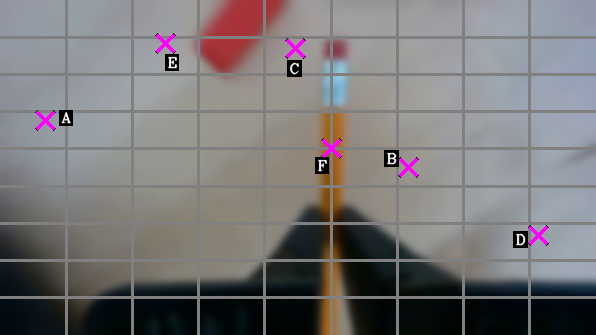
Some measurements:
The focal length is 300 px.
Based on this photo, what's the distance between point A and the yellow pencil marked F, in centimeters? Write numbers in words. fifteen centimetres
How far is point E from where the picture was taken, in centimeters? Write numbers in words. fourteen centimetres
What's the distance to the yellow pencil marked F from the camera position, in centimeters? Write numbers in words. nine centimetres
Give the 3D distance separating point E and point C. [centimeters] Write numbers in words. six centimetres
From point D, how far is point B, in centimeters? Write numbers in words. eight centimetres
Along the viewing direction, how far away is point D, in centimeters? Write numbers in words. fifteen centimetres
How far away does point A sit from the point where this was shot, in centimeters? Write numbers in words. fifteen centimetres
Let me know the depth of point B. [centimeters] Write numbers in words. fifteen centimetres
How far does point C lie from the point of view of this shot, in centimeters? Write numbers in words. fourteen centimetres
